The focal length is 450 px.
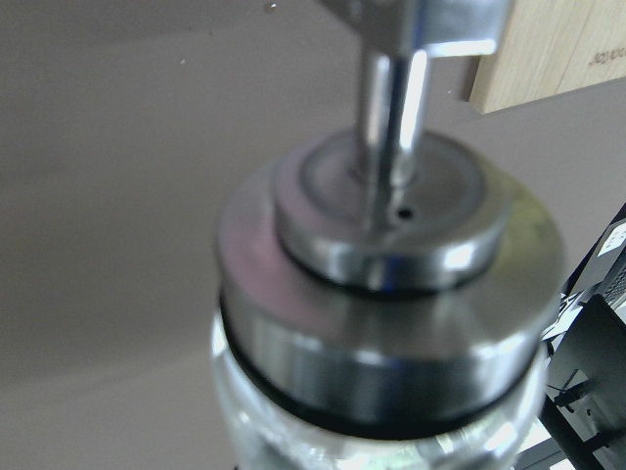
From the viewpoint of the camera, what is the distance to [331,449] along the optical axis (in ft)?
0.550

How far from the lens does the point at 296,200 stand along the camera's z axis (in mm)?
168

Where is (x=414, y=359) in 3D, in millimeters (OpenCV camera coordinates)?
(33, 41, 149)

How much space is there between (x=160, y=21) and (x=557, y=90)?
275 mm

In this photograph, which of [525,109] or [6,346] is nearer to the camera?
[6,346]

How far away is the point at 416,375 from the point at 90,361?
322 millimetres

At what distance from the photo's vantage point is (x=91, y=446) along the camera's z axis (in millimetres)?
490

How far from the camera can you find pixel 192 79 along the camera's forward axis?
23.6 cm

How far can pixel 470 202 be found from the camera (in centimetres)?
17.8

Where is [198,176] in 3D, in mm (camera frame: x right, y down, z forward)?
(-72, -35, 282)

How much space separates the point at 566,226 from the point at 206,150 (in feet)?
1.511

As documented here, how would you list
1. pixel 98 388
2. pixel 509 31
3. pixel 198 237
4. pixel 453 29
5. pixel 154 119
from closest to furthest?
1. pixel 453 29
2. pixel 154 119
3. pixel 509 31
4. pixel 198 237
5. pixel 98 388

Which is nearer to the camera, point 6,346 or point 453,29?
point 453,29

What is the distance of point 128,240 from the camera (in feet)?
0.977

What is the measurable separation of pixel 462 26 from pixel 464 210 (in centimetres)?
7.5

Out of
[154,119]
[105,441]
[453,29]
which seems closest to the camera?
[453,29]

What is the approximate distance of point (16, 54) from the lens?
19.6 cm

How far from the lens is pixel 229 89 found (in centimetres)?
24.7

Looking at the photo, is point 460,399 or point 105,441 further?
point 105,441

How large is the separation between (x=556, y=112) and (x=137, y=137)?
32.6 cm

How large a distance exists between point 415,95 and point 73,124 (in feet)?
0.571

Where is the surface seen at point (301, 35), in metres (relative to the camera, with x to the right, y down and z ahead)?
(-0.007, -0.105, 0.241)

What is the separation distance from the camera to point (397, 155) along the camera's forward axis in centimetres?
16.4
